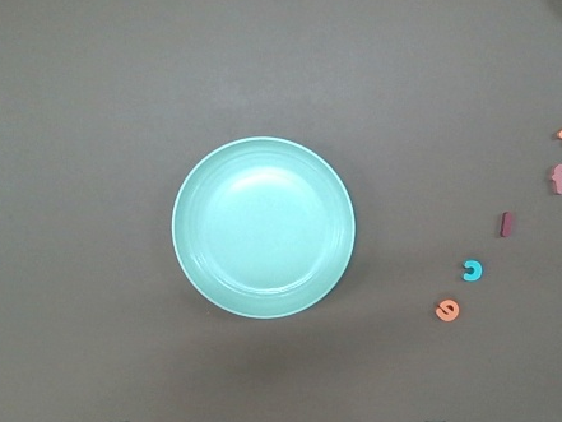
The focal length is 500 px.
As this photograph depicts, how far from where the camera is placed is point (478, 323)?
56.4 centimetres

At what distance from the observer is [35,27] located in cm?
54.9

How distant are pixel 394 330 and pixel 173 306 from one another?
25.8 cm

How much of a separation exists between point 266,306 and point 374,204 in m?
0.17

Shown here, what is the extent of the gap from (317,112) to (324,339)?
0.850ft

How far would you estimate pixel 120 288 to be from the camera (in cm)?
57.0

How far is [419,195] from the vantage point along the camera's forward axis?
0.56m

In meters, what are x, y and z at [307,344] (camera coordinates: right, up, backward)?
(0.032, -0.158, -0.570)

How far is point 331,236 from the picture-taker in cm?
54.7

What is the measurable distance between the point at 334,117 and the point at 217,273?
0.22 m

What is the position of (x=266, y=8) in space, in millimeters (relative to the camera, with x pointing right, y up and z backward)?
(-14, 215, -543)

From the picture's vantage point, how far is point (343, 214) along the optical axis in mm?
537

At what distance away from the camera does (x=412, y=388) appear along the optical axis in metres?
0.57

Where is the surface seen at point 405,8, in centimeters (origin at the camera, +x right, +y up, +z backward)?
(13.5, 21.8, -53.9)

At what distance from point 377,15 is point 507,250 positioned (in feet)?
0.99

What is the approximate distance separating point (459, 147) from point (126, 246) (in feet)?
1.28

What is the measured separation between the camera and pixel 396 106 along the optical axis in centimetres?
54.8

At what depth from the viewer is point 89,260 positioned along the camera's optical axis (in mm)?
568
